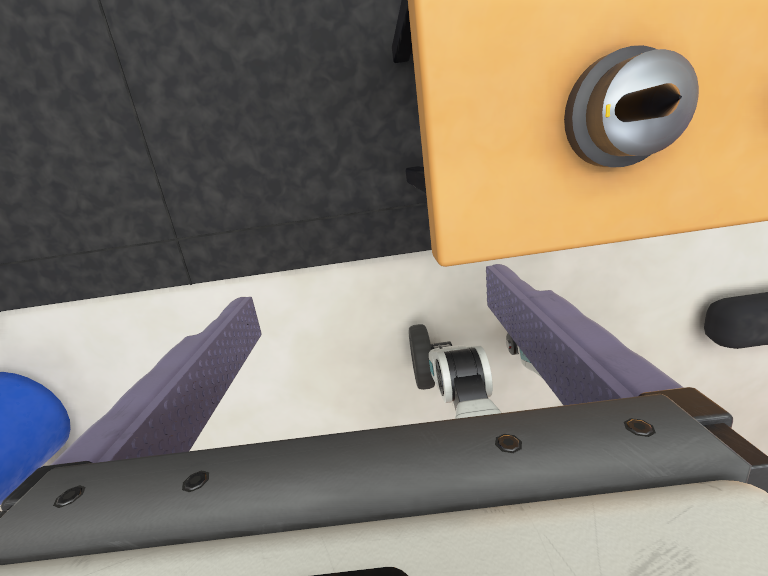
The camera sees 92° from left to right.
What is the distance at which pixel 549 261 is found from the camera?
1.237m

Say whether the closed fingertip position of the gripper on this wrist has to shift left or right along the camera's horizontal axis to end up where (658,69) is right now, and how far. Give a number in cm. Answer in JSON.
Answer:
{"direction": "right", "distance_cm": 22.5}

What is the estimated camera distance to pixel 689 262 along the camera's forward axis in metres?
1.258

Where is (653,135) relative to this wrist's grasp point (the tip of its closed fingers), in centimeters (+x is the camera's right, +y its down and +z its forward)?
(23.2, -13.5, 10.2)

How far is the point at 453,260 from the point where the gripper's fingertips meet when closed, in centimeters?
20.3

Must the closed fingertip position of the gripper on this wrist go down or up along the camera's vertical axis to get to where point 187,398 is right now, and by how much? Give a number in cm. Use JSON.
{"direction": "down", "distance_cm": 3.2}

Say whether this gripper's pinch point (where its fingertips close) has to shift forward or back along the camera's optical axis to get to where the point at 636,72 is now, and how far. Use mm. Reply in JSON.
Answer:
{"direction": "forward", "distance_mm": 86}

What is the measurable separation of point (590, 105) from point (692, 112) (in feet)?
0.259

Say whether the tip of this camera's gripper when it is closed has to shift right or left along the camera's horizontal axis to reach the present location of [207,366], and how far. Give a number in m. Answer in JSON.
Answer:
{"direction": "left", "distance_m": 0.063}

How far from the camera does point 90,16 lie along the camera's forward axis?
37.74 inches

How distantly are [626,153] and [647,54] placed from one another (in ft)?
0.242

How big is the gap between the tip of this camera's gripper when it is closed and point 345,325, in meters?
1.089

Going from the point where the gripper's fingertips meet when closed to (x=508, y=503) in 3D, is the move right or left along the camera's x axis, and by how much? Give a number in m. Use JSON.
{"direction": "right", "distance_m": 0.027}

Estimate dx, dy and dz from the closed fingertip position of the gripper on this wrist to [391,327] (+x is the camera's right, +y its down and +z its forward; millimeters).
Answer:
(33, 130, 1084)

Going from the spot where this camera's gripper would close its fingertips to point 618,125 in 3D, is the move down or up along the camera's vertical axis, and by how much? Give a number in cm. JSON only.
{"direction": "up", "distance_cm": 14.2}

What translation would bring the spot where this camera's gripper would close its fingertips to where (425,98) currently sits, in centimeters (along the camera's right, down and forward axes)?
(4.5, -18.2, 13.4)

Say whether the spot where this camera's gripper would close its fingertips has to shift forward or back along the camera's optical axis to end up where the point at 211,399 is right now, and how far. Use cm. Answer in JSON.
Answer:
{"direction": "back", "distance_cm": 6.1}

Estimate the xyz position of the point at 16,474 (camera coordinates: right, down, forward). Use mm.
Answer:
(-1148, 583, 1161)

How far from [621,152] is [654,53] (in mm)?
74

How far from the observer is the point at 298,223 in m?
1.151
